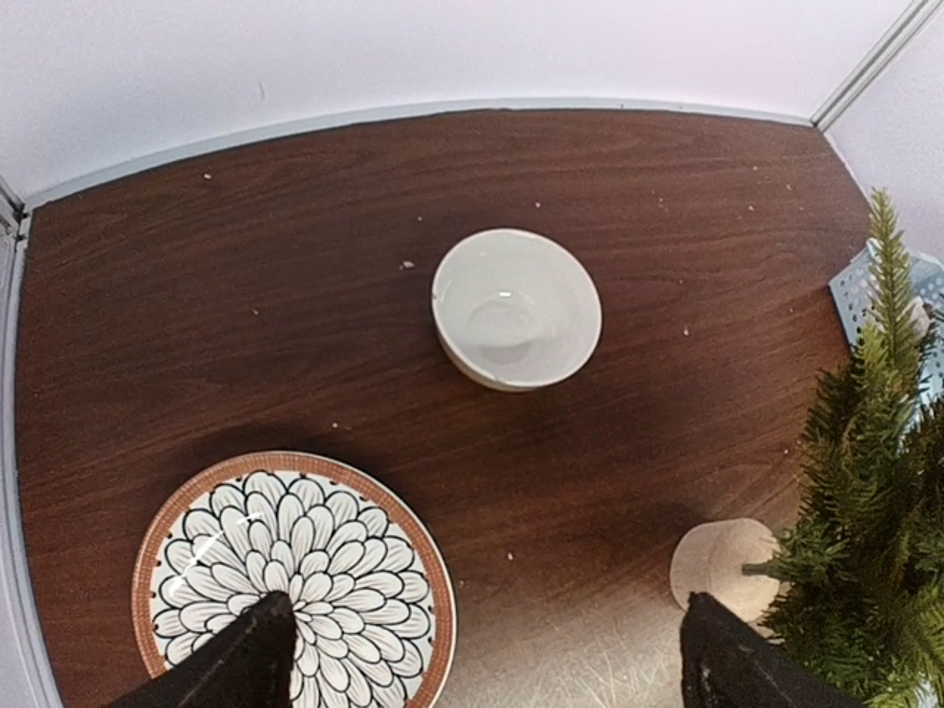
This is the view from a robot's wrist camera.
1. Side offset from my fingertips to the white bowl at (516, 303)? Roughly is fine.
Right: 2 cm
2. Tell me the distance from the viewpoint to the plate at (300, 524). Roughly is fine.
Roughly 30 cm
3. What is the depth gap between the gripper fingertips and the white bowl at (516, 303), along the approach direction only? Roughly is fine.
Roughly 30 cm
4. For the plate at (300, 524), what's the left/right correction for the gripper? Roughly is fine.
Left: 12 cm
